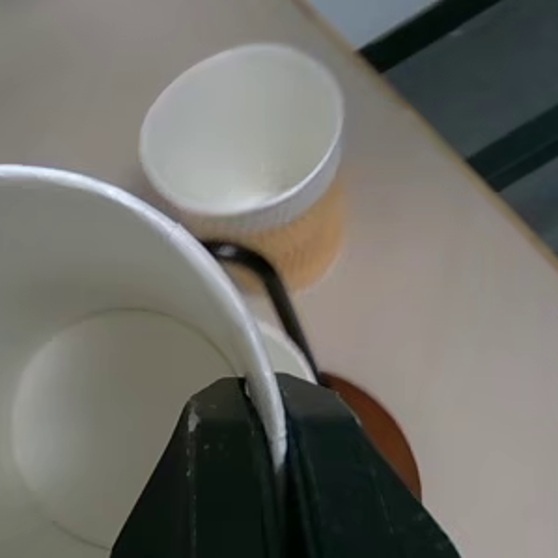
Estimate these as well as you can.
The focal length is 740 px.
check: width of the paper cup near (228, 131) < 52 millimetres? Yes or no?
No.
